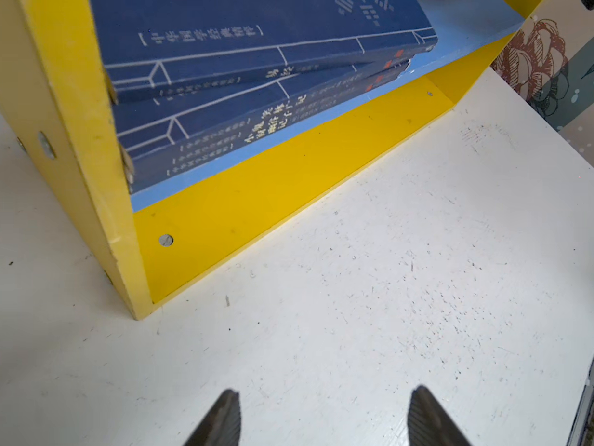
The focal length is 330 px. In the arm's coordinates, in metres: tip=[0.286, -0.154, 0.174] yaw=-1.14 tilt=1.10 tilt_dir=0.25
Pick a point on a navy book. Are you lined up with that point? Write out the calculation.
Navy book: pixel (215, 10)
Going straight down, the gripper lands at: (242, 435)
Gap right in the image ≈ -0.053 m
Gap up in the image ≈ 0.127 m
Image right, in the arm's axes = (cos(yaw), sin(yaw)) = (cos(-1.14), sin(-1.14)) = (0.418, -0.909)
Image up, in the arm's axes = (-sin(yaw), cos(yaw)) = (0.909, 0.418)
Move = gap right × image right + gap up × image up = -0.053 × (0.418, -0.909) + 0.127 × (0.909, 0.418) = (0.093, 0.101) m
Goal = tip + move = (0.286, -0.154) + (0.093, 0.101) = (0.379, -0.053) m
Distance to move = √(0.093² + 0.101²) = 0.137 m
Lined up (within 0.02 m)? 0.137 ≥ 0.02, so no
